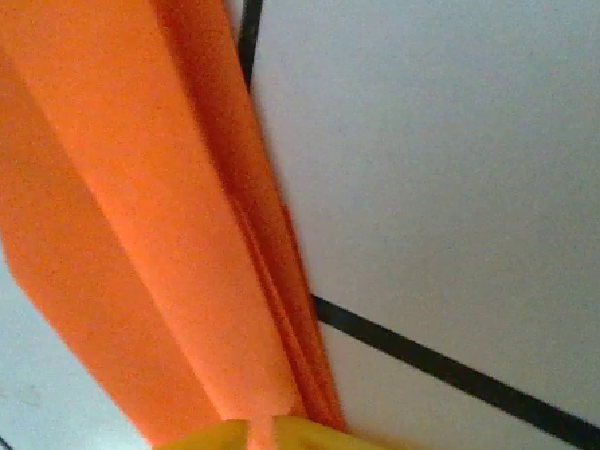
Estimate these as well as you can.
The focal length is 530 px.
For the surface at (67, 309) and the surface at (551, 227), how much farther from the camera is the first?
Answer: By about 2.4 inches.
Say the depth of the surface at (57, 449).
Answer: Its depth is about 5.8 inches.
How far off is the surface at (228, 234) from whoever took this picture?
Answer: Somewhere near 3.5 inches.
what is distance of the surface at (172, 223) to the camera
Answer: Somewhere near 3.9 inches.
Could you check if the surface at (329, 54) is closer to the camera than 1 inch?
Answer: nope
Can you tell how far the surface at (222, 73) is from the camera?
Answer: I'd estimate 3.5 inches.
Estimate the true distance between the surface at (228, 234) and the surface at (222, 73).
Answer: roughly 1.1 inches
